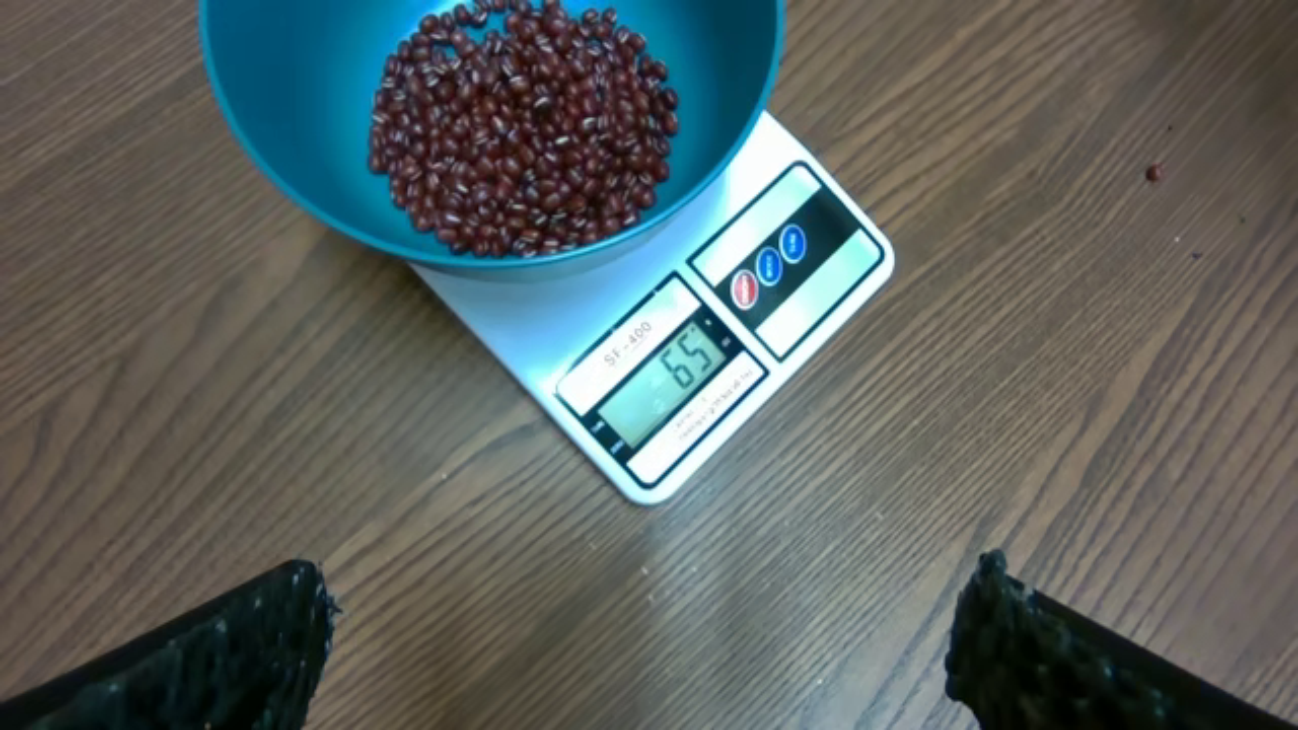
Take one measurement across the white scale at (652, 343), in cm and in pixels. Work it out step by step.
True size ~ 15.2 cm
Edges: (533, 394), (802, 145)
Size in pixels = sqrt((802 - 533)**2 + (394 - 145)**2) = 367 px
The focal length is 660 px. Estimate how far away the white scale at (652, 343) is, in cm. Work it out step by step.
Distance = focal length * true size / size in pixels = 660 * 15.2 / 367 = 27.3 cm
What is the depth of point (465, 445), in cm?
26.3
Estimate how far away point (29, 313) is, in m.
0.26
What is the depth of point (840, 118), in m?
0.30
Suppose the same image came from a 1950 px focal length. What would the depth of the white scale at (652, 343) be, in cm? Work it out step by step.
Distance = focal length * true size / size in pixels = 1950 * 15.2 / 367 = 80.8 cm
